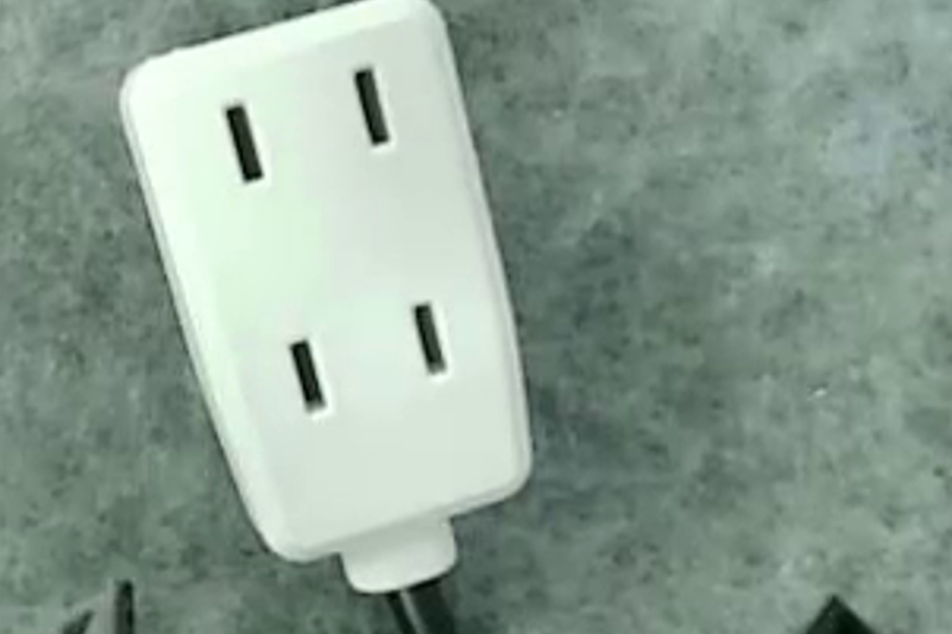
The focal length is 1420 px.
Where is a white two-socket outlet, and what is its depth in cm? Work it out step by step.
Pixel: (332, 291)
Edge pixels: (186, 346), (499, 260)
Apparent span = sqrt((499 - 186)^2 + (346 - 260)^2) = 325 px
Actual span: about 3.0 cm
Depth = focal length * actual span / apparent span = 1420 * 3.0 / 325 = 13.1 cm
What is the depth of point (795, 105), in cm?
15.8
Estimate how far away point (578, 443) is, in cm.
15.6
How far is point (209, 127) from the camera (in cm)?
12.6
